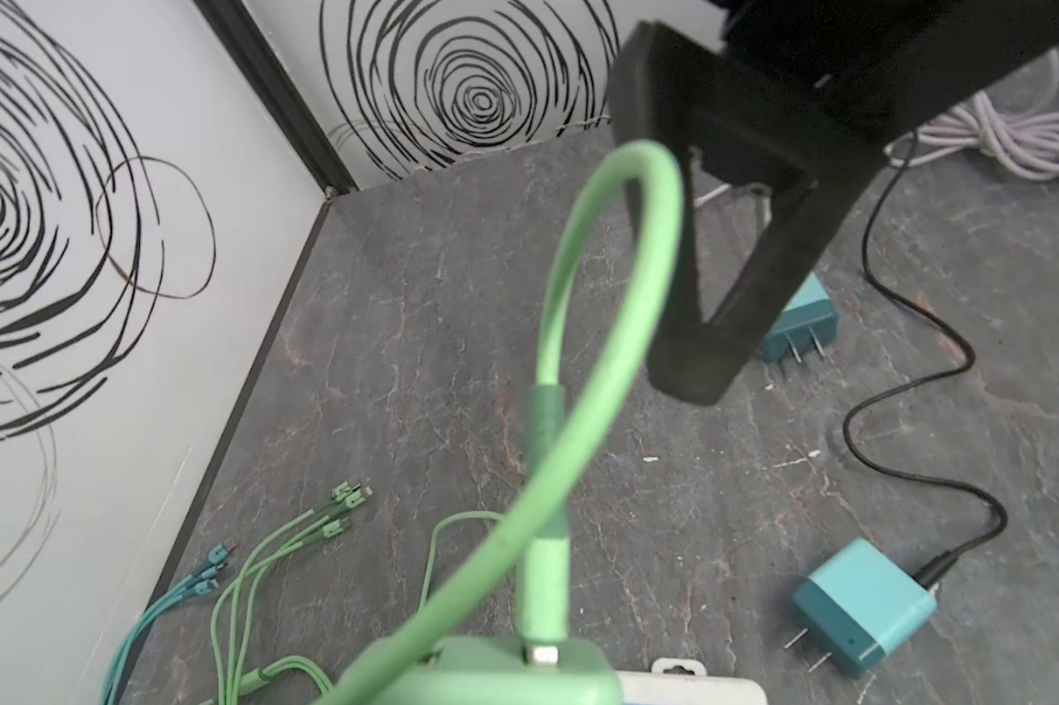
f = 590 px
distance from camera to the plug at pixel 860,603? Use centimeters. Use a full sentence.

The estimated depth of the plug at pixel 860,603 from the camera is 26.5 cm.

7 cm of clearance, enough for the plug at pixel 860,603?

yes

